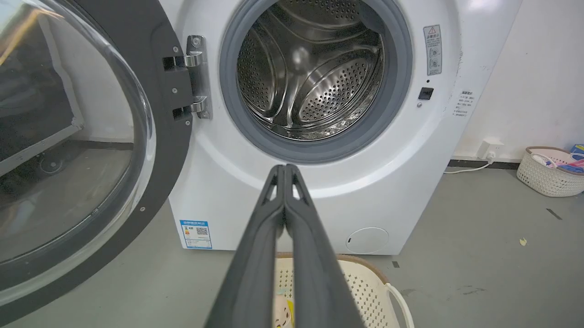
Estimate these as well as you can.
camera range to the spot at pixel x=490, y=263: 667 mm.
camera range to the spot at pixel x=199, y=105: 384 mm.
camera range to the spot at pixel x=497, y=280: 620 mm.
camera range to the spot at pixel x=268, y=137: 460 mm.
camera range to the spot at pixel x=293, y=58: 708 mm.
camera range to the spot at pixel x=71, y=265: 241 mm.
